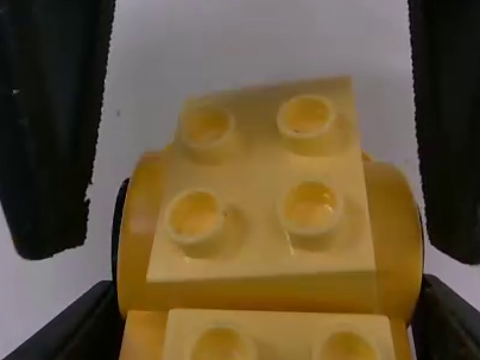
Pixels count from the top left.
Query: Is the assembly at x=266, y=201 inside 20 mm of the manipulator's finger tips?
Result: nope
